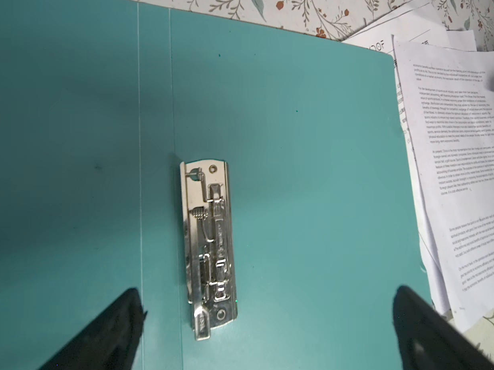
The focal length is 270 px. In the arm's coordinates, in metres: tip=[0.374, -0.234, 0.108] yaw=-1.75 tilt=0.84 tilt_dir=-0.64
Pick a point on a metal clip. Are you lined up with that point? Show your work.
Metal clip: at (206, 211)
Where the gripper would land if lowered vertically: (202, 271)
Offset right in the picture: about 0.001 m
Offset up in the picture: about 0.035 m
Picture right, in the arm's axes = (cos(yaw), sin(yaw)) = (cos(-1.75), sin(-1.75)) = (-0.178, -0.984)
Picture up, in the arm's axes = (-sin(yaw), cos(yaw)) = (0.984, -0.178)
Move = offset right * picture right + offset up * picture up = 0.001 * (-0.178, -0.984) + 0.035 * (0.984, -0.178) = (0.034, -0.007) m
Goal = tip + move = (0.374, -0.234) + (0.034, -0.007) = (0.408, -0.241) m
Length of the move = sqrt(0.034^2 + (-0.007)^2) = 0.035 m
Lined up (within 0.02 m)? 0.035 >= 0.02, so no
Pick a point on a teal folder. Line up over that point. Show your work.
Teal folder: at (54, 94)
Where the gripper would land if lowered vertically: (202, 271)
Offset right in the picture: about -0.090 m
Offset up in the picture: about 0.093 m
Picture right, in the arm's axes = (cos(yaw), sin(yaw)) = (cos(-1.75), sin(-1.75)) = (-0.178, -0.984)
Picture up, in the arm's axes = (-sin(yaw), cos(yaw)) = (0.984, -0.178)
Move = offset right * picture right + offset up * picture up = -0.090 * (-0.178, -0.984) + 0.093 * (0.984, -0.178) = (0.108, 0.072) m
Goal = tip + move = (0.374, -0.234) + (0.108, 0.072) = (0.482, -0.162) m
Length of the move = sqrt(0.108^2 + 0.072^2) = 0.130 m
Lined up before the move (within 0.02 m)? 0.130 >= 0.02, so no
